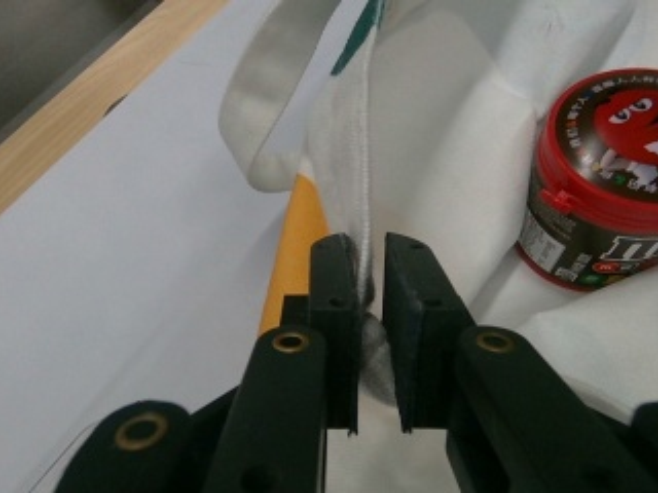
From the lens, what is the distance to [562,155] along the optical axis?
15.8 centimetres

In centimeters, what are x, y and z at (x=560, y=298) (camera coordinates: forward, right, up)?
(20.3, 10.5, -2.4)

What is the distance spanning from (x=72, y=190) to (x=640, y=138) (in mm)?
311

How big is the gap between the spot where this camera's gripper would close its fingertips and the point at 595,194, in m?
0.09

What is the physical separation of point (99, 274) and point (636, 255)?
26.6cm

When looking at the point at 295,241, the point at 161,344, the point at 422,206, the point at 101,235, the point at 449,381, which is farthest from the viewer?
the point at 101,235

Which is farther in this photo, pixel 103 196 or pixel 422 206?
pixel 103 196

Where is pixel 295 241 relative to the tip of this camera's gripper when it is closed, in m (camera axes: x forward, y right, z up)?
(0.047, -0.020, 0.009)

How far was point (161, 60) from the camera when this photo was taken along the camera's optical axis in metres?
0.38

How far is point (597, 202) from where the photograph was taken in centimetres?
15.2

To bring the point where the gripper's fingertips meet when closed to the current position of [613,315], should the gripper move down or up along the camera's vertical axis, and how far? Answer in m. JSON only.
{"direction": "down", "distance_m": 0.020}

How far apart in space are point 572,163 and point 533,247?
5.4cm

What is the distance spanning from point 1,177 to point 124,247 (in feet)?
0.54

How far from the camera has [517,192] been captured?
0.19 m

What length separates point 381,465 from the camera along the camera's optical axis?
0.18 m

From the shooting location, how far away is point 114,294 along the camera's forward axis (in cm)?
25.0

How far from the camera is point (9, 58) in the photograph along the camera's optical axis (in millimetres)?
1473

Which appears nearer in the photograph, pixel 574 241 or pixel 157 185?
pixel 574 241

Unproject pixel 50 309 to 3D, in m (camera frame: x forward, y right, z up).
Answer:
(0.253, -0.160, -0.036)

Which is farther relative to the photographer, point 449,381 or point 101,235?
point 101,235

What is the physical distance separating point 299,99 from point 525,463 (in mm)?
274

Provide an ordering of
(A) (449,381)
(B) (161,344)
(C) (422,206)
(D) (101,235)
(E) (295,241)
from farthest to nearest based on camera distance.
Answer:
(D) (101,235), (B) (161,344), (C) (422,206), (E) (295,241), (A) (449,381)

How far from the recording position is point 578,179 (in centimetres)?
15.3

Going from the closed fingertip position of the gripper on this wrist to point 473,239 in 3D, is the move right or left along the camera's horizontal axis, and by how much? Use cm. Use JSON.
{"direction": "right", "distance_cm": 5.2}

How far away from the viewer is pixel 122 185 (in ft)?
0.94

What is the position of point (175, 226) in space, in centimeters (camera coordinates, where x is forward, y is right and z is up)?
(26.4, -9.1, 1.2)

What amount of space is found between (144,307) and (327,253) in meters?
0.17
